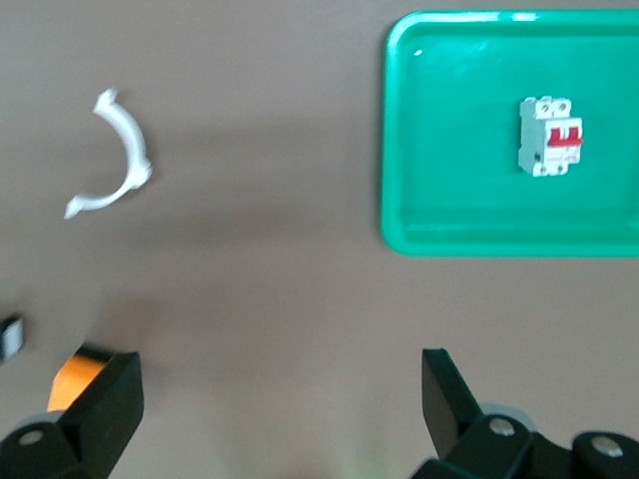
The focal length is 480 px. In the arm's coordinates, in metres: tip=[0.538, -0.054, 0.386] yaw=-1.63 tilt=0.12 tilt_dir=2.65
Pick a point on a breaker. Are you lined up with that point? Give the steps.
Breaker: pixel (552, 134)
Where the gripper would land: (317, 160)
Error right in the image ≈ 0.232 m
Error up in the image ≈ 0.037 m
Image right, in the arm's axes = (cos(yaw), sin(yaw)) = (cos(-1.63), sin(-1.63)) = (-0.059, -0.998)
Image up, in the arm's axes = (-sin(yaw), cos(yaw)) = (0.998, -0.059)
Move = error right × image right + error up × image up = 0.232 × (-0.059, -0.998) + 0.037 × (0.998, -0.059) = (0.023, -0.234) m
New position = tip + move = (0.538, -0.054) + (0.023, -0.234) = (0.561, -0.288) m
Distance to move = √(0.023² + (-0.234)²) = 0.235 m
Lined up (within 0.02 m)? 0.235 ≥ 0.02, so no
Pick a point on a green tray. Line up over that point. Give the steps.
Green tray: pixel (459, 196)
Where the gripper would land: (317, 160)
Error right in the image ≈ 0.165 m
Error up in the image ≈ -0.043 m
Image right, in the arm's axes = (cos(yaw), sin(yaw)) = (cos(-1.63), sin(-1.63)) = (-0.059, -0.998)
Image up, in the arm's axes = (-sin(yaw), cos(yaw)) = (0.998, -0.059)
Move = error right × image right + error up × image up = 0.165 × (-0.059, -0.998) + (-0.043) × (0.998, -0.059) = (-0.053, -0.162) m
New position = tip + move = (0.538, -0.054) + (-0.053, -0.162) = (0.485, -0.216) m
Distance to move = √((-0.053)² + (-0.162)²) = 0.170 m
Lined up to begin with (within 0.02 m)? 0.170 ≥ 0.02, so no
